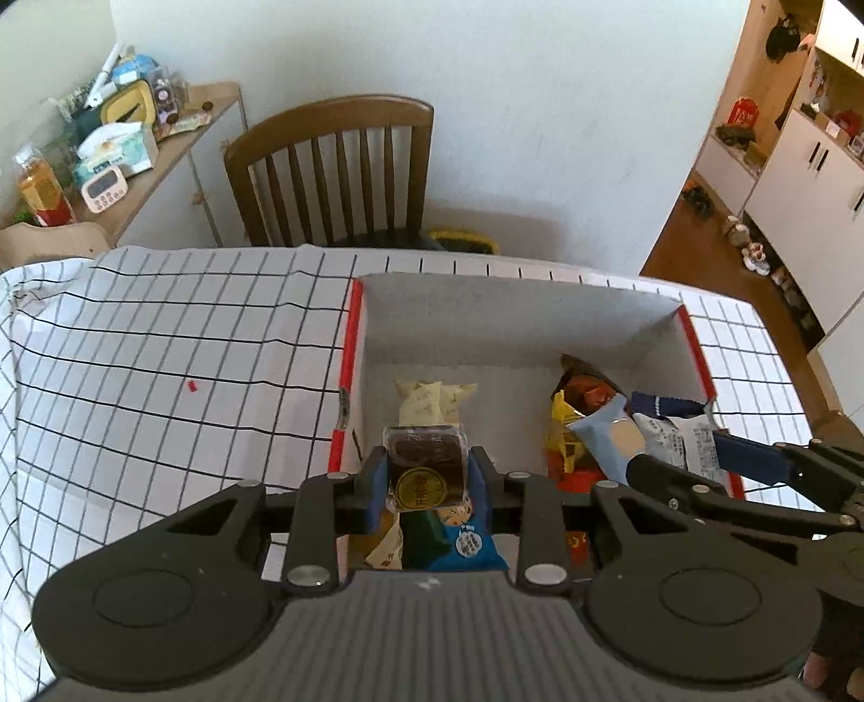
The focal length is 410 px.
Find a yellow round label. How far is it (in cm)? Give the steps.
Location: (421, 488)
Edges: (396, 488), (445, 488)
Apparent span = 445 − 396 = 49 px
Physical span ≈ 1.8 cm
Depth = focal length × physical span / apparent span = 410 × 1.8 / 49 = 15.1 cm
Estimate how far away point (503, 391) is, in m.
0.367
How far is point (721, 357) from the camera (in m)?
0.411
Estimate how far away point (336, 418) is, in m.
0.346
